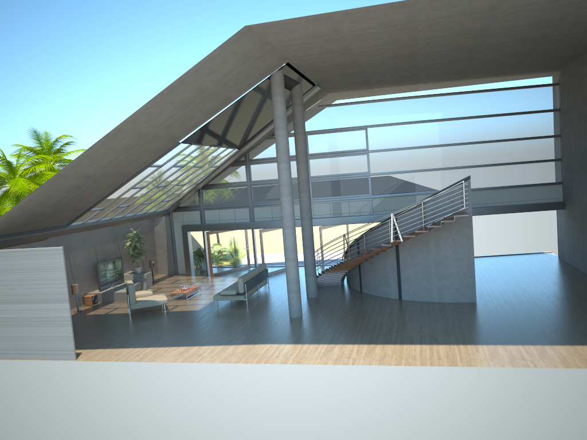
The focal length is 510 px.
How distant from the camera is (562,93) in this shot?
61.0 feet

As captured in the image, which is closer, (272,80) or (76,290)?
(272,80)

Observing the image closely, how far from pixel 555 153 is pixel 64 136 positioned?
2231 cm

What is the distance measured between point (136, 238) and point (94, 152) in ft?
29.0

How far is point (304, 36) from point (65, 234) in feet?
33.2

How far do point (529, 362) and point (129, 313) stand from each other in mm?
11623

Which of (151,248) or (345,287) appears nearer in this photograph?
(345,287)

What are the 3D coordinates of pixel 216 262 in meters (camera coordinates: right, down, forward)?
(-3.32, 1.83, 22.02)

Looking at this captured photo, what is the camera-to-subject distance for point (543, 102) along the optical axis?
19178 mm

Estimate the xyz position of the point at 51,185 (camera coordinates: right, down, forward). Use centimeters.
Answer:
(-586, -83, 1231)

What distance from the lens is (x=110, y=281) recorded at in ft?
63.5

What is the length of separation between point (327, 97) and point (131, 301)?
35.4ft

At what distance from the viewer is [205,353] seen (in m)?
12.0

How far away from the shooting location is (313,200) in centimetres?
2042

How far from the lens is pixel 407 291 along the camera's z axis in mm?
15329

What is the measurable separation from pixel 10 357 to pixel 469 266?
487 inches

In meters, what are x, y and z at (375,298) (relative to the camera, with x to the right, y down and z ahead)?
(2.57, 2.47, 15.90)

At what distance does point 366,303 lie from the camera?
50.4 ft

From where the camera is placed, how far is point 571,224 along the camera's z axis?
18392mm

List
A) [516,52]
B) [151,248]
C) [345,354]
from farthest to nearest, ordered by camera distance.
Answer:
[151,248] → [516,52] → [345,354]

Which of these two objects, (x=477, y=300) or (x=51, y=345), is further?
(x=477, y=300)

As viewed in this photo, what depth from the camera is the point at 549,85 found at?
19.0 metres

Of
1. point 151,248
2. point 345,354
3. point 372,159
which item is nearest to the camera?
point 345,354
